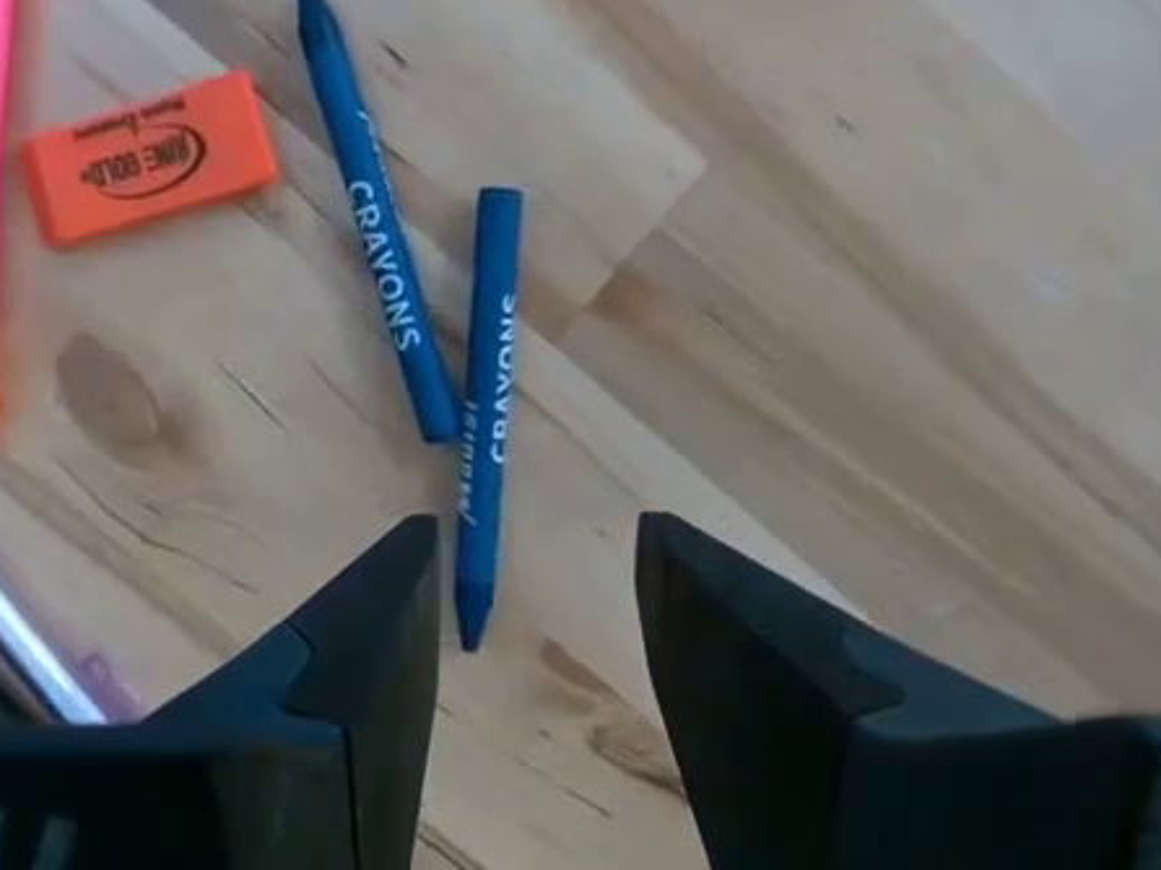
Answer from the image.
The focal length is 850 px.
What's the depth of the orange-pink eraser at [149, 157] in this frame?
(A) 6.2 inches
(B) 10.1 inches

(A)

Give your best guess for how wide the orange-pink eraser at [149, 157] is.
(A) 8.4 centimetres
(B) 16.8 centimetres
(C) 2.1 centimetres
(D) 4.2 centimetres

(C)

